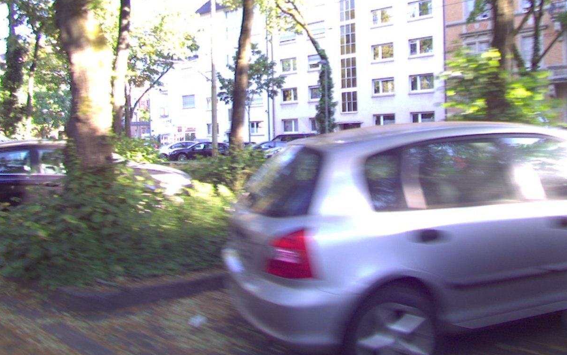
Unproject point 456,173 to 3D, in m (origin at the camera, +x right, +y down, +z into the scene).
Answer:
(1.17, -0.03, 3.14)

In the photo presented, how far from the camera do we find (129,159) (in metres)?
5.31

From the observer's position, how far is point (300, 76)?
41.9 meters

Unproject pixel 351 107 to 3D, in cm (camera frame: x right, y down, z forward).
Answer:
(571, -569, 3887)

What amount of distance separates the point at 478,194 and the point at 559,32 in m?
30.7

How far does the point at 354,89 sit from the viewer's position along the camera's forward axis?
38.6 metres

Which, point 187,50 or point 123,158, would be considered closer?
point 123,158

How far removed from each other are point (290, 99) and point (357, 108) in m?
9.85

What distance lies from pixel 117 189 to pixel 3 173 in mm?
4206

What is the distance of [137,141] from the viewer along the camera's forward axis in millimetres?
5416

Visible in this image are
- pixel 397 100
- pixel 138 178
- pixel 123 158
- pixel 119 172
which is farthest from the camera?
pixel 397 100

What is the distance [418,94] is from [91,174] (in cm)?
3255

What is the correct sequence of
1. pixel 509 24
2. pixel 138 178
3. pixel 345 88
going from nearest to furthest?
pixel 138 178, pixel 509 24, pixel 345 88

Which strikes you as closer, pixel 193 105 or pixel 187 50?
pixel 187 50

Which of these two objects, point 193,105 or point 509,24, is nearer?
point 509,24

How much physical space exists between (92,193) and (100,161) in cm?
38

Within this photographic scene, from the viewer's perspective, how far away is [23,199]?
588 cm

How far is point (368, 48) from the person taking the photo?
122ft

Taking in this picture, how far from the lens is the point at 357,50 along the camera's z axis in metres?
37.9

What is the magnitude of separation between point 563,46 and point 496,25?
26197mm

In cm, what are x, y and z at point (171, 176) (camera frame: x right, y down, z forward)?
(-182, -3, 774)

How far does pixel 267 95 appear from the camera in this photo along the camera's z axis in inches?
1751

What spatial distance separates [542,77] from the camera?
699 cm
